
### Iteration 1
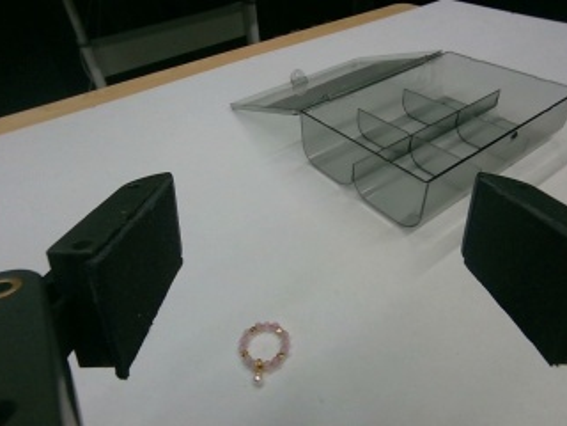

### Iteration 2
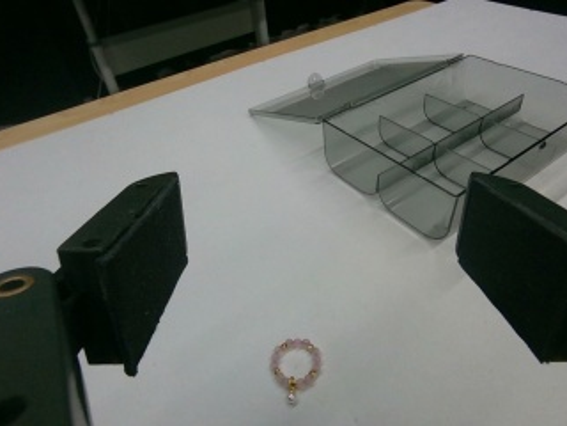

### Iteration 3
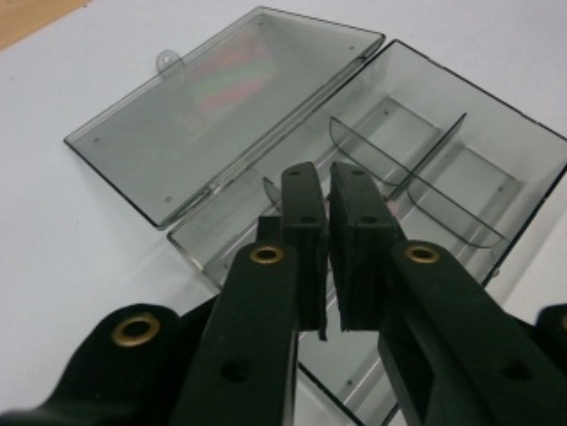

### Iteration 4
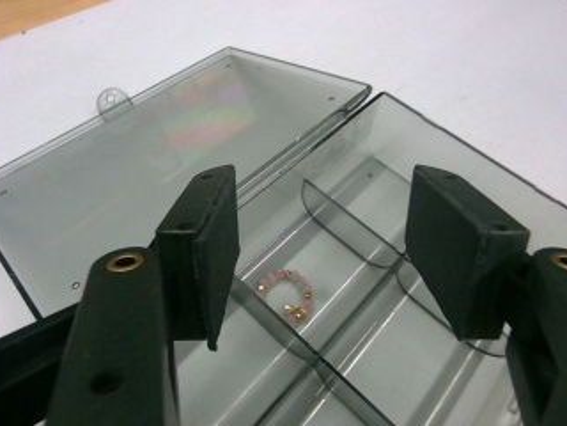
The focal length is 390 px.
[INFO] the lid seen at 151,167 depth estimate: 22.1 cm
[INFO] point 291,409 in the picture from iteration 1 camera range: 17.7 cm
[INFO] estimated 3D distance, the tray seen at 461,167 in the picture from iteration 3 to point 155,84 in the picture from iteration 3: 22.3 cm
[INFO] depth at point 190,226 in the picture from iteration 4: 8.0 cm
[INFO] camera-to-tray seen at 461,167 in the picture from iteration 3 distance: 24.6 cm
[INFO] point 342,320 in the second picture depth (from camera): 21.8 cm
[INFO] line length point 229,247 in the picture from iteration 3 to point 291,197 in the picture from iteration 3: 13.3 cm
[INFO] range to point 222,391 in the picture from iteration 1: 18.7 cm
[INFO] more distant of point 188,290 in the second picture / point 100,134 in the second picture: Point 100,134 in the second picture
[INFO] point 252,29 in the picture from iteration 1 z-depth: 193.1 cm
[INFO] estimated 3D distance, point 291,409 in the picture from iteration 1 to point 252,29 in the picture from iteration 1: 203.1 cm
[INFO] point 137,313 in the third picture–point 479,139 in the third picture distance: 24.0 cm
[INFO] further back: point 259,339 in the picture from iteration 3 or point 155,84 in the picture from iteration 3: Point 155,84 in the picture from iteration 3
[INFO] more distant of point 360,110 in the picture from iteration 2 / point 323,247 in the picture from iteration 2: Point 360,110 in the picture from iteration 2
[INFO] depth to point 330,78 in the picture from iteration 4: 27.8 cm
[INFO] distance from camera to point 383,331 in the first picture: 20.3 cm
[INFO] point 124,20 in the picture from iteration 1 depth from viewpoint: 165.6 cm
